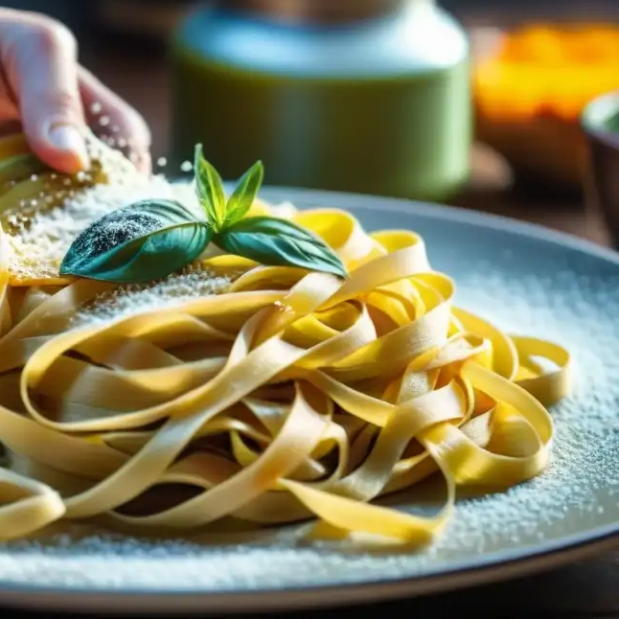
1. How long is the basil sprig @ 190,235 from one end to the other?
66 mm.
2. With the gripper opened to 10 mm, will the basil leaf @ 138,243 fit between the fingers? Write 1 for yes and 0 for no.
0
3. Depth reading at the fresh tagliatelle pasta @ 165,378?
610 mm.
